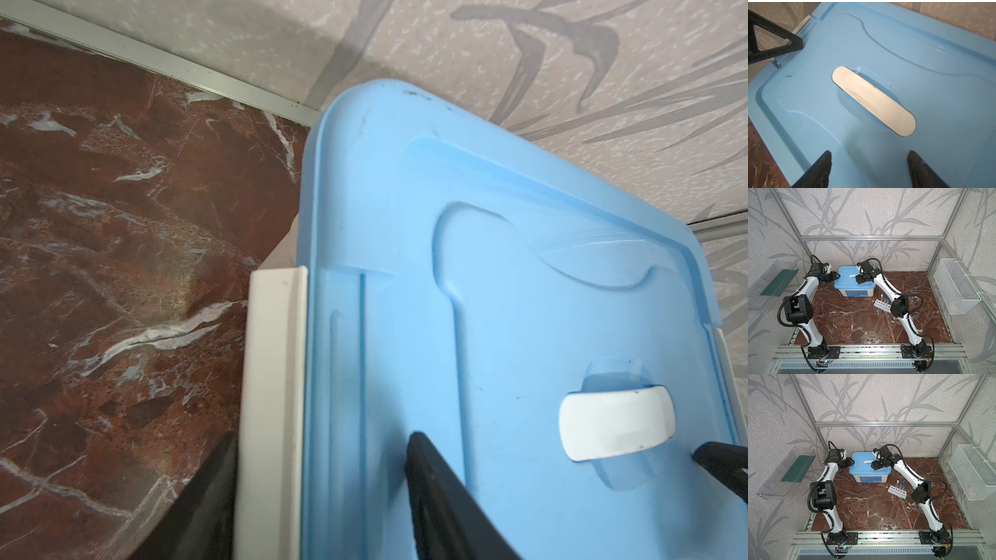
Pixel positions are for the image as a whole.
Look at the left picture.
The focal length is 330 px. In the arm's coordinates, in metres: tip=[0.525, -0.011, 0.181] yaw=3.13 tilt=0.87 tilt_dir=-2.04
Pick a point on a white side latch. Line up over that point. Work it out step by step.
White side latch: pixel (271, 378)
Spot straight below the gripper: (323, 455)
Gap right in the picture ≈ -0.018 m
Gap up in the picture ≈ 0.020 m
Picture right, in the arm's axes = (cos(yaw), sin(yaw)) = (cos(3.13), sin(3.13)) = (-1.000, 0.012)
Picture up, in the arm's axes = (-sin(yaw), cos(yaw)) = (-0.012, -1.000)
Move = gap right · picture right + gap up · picture up = -0.018 · (-1.000, 0.012) + 0.020 · (-0.012, -1.000) = (0.018, -0.020) m
Goal = tip + move = (0.525, -0.011) + (0.018, -0.020) = (0.543, -0.031) m
Length of the move = √(0.018² + (-0.020)²) = 0.027 m
Lined up before the move (within 0.02 m)? 0.027 ≥ 0.02, so no
